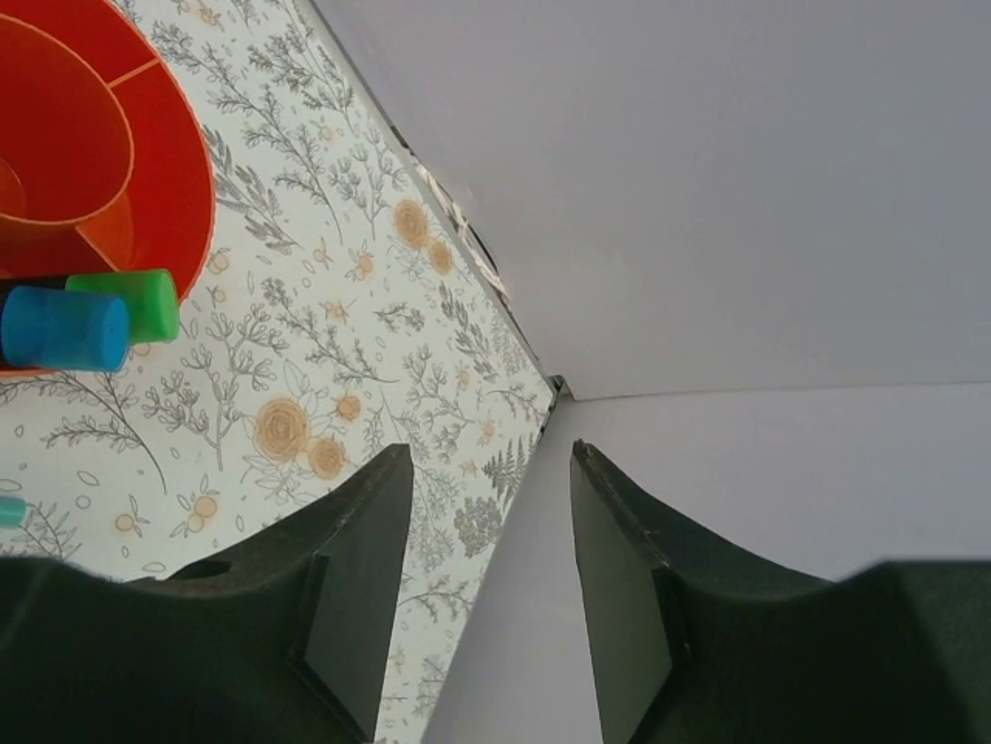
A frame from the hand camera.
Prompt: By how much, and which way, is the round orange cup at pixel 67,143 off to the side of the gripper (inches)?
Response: left by 6.0 inches

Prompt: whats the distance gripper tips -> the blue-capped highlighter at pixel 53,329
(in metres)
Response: 0.152 metres

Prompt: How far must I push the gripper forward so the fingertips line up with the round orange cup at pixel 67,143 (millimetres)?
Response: 122 millimetres

